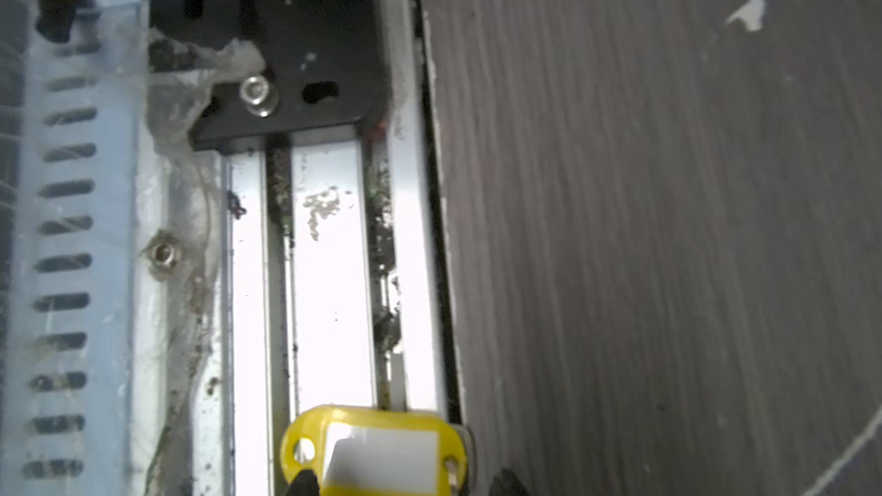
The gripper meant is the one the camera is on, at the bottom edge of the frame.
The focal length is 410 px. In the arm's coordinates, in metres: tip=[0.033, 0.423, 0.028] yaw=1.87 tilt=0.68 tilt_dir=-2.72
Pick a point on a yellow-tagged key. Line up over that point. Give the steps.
Yellow-tagged key: at (387, 461)
Spot straight below the gripper: (406, 475)
Gap right in the image ≈ -0.005 m
Gap up in the image ≈ 0.004 m
Image right, in the arm's axes = (cos(yaw), sin(yaw)) = (cos(1.87), sin(1.87)) = (-0.295, 0.956)
Image up, in the arm's axes = (-sin(yaw), cos(yaw)) = (-0.956, -0.295)
Move = gap right · image right + gap up · image up = -0.005 · (-0.295, 0.956) + 0.004 · (-0.956, -0.295) = (-0.002, -0.006) m
Target = tip + move = (0.033, 0.423) + (-0.002, -0.006) = (0.031, 0.417) m
Length of the move = √((-0.002)² + (-0.006)²) = 0.006 m
Lined up before moving (within 0.02 m)? 0.006 < 0.02, so yes
